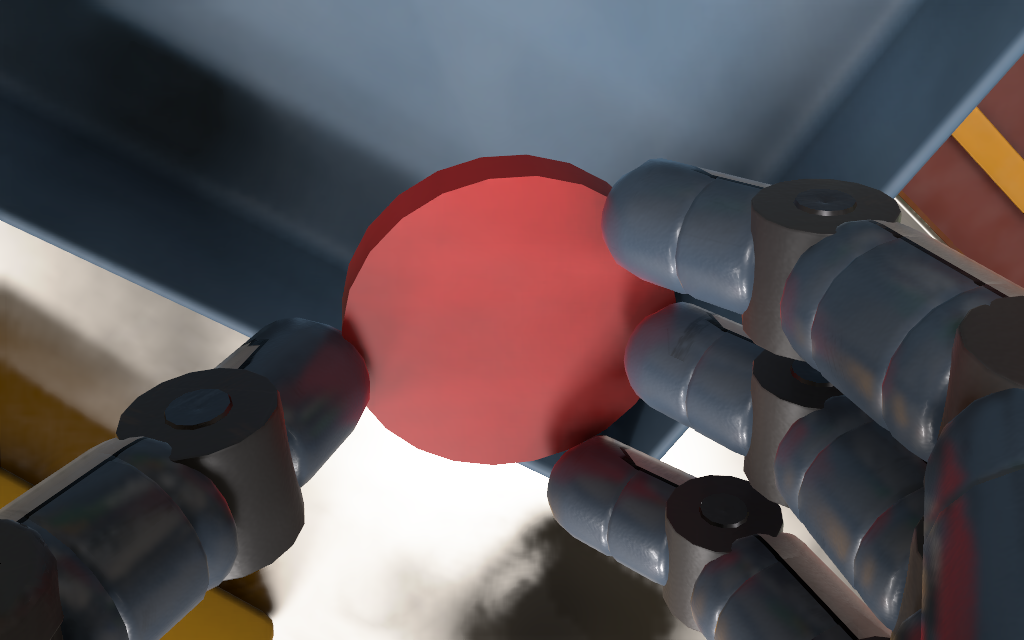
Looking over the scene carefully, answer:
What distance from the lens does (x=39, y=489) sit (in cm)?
10.0

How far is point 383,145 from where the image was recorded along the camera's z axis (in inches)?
9.05

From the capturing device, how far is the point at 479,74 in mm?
220

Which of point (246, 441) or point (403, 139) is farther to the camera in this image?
point (403, 139)

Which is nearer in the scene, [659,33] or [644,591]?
[659,33]

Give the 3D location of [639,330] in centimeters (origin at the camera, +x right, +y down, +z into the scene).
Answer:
(1.8, 0.2, 13.1)

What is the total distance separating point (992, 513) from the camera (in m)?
0.060

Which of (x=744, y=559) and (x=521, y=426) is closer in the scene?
(x=744, y=559)

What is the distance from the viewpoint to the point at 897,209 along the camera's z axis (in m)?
0.100

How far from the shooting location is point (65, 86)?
0.732 ft

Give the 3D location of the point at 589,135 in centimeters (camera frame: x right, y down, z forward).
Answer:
(1.9, -4.6, 22.8)

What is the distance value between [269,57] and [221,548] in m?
0.147

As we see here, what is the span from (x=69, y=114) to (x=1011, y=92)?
112.2cm

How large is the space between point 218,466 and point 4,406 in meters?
0.215

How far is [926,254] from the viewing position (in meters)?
0.089

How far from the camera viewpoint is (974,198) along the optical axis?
3.764ft

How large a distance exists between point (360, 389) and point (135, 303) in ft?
0.520

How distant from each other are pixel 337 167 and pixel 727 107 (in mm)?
99

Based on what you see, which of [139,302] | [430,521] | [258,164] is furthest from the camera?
[430,521]

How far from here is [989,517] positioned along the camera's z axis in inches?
2.37

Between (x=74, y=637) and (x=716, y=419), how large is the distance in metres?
0.078

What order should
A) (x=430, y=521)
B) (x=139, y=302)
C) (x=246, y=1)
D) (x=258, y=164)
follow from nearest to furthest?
(x=246, y=1), (x=258, y=164), (x=139, y=302), (x=430, y=521)

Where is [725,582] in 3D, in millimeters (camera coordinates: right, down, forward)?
(28, 34, 118)
